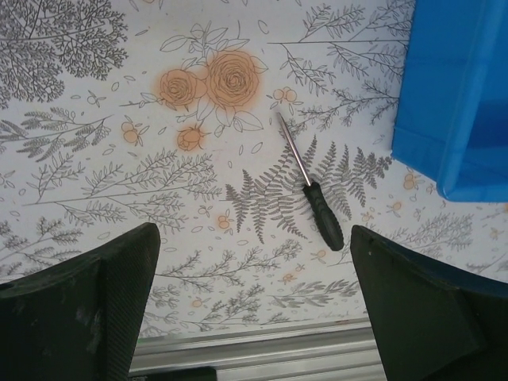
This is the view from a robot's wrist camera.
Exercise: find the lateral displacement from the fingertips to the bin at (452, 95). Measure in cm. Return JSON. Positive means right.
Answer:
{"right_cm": 13.0}
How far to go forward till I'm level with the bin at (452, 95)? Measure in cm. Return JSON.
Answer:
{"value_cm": 9.7}
